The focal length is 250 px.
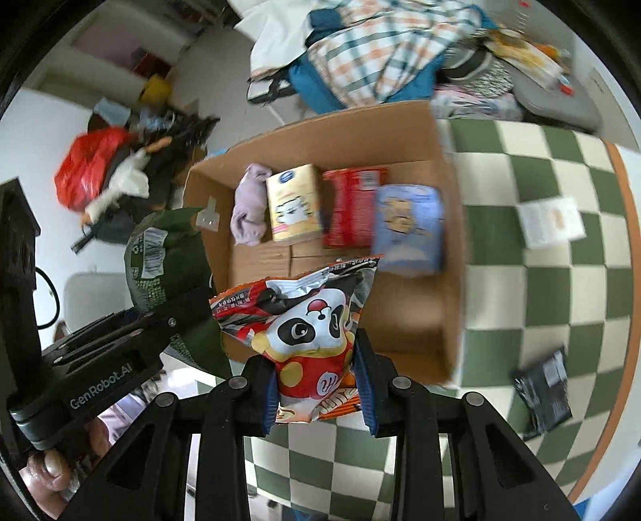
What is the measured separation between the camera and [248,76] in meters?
1.501

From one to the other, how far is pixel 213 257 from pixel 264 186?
0.442 ft

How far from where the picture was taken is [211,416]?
0.061 metres

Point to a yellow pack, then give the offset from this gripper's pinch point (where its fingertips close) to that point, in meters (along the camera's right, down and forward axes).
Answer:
(294, 204), offset (-0.030, -0.118, 0.163)

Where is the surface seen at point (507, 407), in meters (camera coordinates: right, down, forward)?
(0.240, 0.172, 0.208)

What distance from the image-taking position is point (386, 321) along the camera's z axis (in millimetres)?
278

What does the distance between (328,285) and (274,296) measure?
2.5 cm

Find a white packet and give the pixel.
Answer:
[551,219]

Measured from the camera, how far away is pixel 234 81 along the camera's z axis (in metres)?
1.565

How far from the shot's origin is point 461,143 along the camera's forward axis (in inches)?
10.06

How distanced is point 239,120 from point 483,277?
1794 mm

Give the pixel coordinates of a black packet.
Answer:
(547, 388)

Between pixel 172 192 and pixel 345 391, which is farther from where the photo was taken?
pixel 172 192

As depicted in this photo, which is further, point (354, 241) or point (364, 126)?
point (354, 241)

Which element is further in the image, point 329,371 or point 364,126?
point 364,126

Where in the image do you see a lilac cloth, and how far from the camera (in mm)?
(248, 208), 324 mm

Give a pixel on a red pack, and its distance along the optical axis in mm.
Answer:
(353, 208), 271 mm

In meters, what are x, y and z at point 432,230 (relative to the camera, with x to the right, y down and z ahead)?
(0.119, -0.044, 0.236)

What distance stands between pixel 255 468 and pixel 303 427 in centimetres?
17.7

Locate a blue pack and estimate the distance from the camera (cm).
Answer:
(408, 227), 24.6 cm

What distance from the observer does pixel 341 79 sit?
633 millimetres

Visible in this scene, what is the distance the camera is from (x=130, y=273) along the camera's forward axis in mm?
130

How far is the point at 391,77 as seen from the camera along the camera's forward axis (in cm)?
55.7
